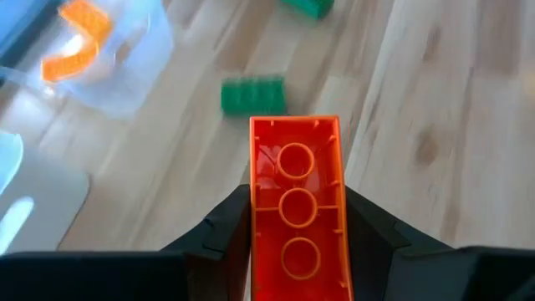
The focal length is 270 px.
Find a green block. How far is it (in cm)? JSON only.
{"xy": [253, 95], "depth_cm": 26.0}
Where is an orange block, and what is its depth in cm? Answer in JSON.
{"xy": [299, 255], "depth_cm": 9.0}
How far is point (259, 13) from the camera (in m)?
0.32
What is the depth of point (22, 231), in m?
0.20
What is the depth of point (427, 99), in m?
0.26
